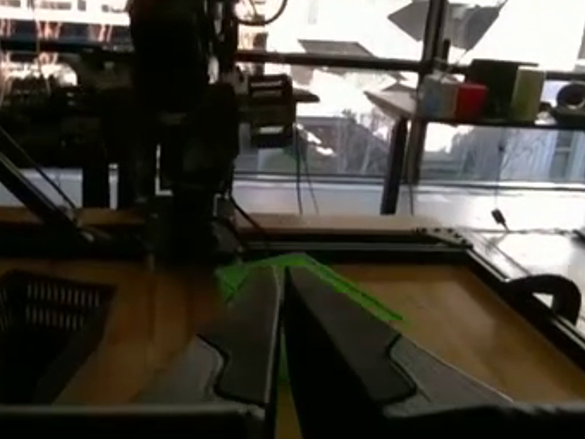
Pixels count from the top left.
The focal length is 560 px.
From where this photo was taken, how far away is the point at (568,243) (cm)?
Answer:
338.8 cm
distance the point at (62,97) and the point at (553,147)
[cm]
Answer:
348.8 cm
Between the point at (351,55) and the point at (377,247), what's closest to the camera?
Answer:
The point at (377,247)
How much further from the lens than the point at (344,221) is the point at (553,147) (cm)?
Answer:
296.6 cm
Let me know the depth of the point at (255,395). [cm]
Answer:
6.0 cm
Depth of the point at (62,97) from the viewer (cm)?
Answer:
110.7 cm
